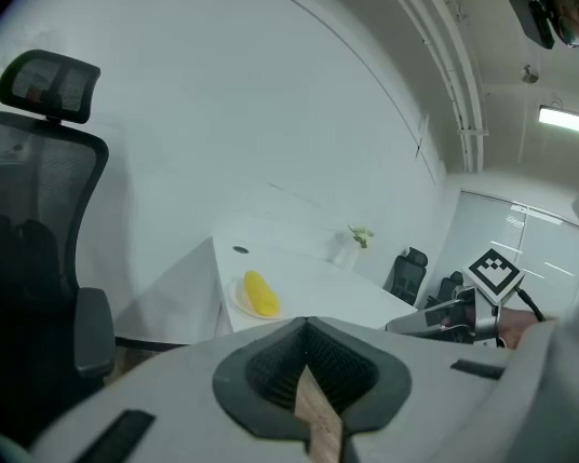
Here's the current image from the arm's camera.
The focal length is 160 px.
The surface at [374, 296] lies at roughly 71.4 cm from the camera.
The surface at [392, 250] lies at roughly 162.3 cm from the camera.
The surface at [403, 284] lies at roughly 173.6 cm from the camera.
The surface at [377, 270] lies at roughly 155.4 cm from the camera.
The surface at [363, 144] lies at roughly 103.0 cm from the camera.
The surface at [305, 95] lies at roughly 75.0 cm from the camera.
